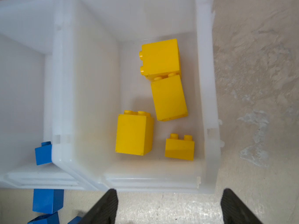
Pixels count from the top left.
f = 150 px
Question: closest to cam between pixel 55,187 and the containers at pixel 208,88?
Answer: The containers at pixel 208,88.

Question: As seen in the photo, which lies farther from the camera: pixel 75,80 or pixel 24,166?
Answer: Pixel 24,166.

Question: Am I right that pixel 141,209 is closer to the camera than pixel 218,199, or not?
Answer: Nope.

Question: Estimate the distance that separates the containers at pixel 208,88 and pixel 126,97.
Answer: Roughly 0.122 meters.

